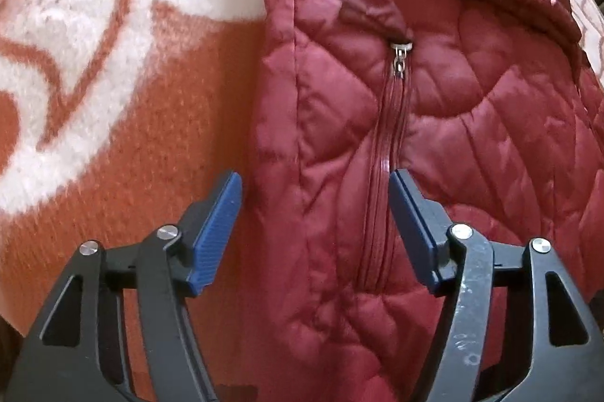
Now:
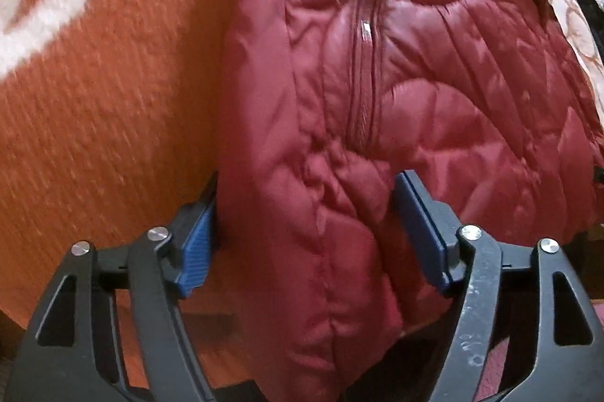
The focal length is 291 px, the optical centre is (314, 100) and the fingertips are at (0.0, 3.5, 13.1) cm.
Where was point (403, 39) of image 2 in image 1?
[423, 169]
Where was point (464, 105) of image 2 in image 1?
[481, 221]
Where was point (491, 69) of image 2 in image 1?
[514, 172]
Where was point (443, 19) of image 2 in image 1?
[466, 130]
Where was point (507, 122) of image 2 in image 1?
[525, 223]
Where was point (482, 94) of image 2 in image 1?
[501, 204]
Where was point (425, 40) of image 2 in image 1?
[446, 162]
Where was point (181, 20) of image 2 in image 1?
[203, 158]
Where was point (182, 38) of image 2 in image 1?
[207, 177]
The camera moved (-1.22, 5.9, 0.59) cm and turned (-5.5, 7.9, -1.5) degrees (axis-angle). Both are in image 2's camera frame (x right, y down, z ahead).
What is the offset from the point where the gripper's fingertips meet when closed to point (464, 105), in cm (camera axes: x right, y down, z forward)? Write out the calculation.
Same point in image 1: (481, 221)
Lens distortion: too large to triangulate
Depth ~ 15.6 cm
Right of the camera ~ 8.9 cm
Down from the camera ~ 0.3 cm
Offset = (right, down, depth) - fingertips = (8.9, 0.3, 15.6) - (0.0, 3.5, 13.1) = (8.9, -3.2, 2.5) cm
Between the fingers? no
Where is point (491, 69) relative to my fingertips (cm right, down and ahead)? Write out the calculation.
Same point in image 1: (514, 172)
Lens distortion: too large to triangulate
Depth ~ 18.0 cm
Right of the camera ~ 12.7 cm
Down from the camera ~ -2.2 cm
Offset = (right, down, depth) - fingertips = (12.7, -2.2, 18.0) - (0.0, 3.5, 13.1) = (12.7, -5.7, 4.9) cm
Between the fingers? no
